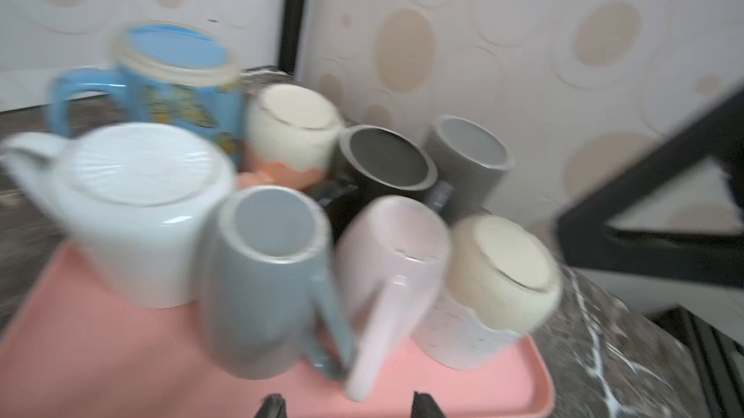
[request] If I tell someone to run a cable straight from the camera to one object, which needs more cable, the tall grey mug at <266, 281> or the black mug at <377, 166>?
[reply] the black mug
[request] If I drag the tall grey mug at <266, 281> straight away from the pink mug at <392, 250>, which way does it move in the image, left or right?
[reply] left
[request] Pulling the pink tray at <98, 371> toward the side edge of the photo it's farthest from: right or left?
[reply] right
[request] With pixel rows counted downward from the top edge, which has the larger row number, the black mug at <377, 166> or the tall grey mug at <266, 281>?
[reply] the tall grey mug
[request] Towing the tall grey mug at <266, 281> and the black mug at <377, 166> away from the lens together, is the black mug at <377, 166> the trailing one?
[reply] no
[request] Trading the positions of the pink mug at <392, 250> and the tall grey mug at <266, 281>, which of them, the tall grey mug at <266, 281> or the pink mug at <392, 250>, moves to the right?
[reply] the tall grey mug
